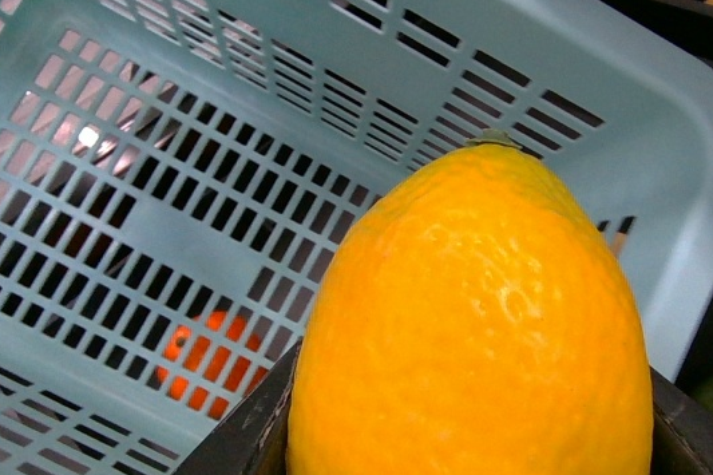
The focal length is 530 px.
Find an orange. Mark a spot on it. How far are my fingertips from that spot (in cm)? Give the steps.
Where the fingertips would meet: pixel (449, 362), depth ≈ 10.0 cm
Orange: pixel (471, 406), depth ≈ 6.2 cm
Forward = object depth - fingertip depth = 6.2 - 10.0 = -3.8 cm
Right of the fingertips ≈ 0.0 cm
Down from the fingertips ≈ -0.3 cm
Straight-line distance = sqrt(forward^2 + right^2 + down^2) = sqrt((-3.8)^2 + 0.0^2 + (-0.3)^2) = 3.8 cm
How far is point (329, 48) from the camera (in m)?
0.238
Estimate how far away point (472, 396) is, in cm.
6.2
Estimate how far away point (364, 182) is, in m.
0.341
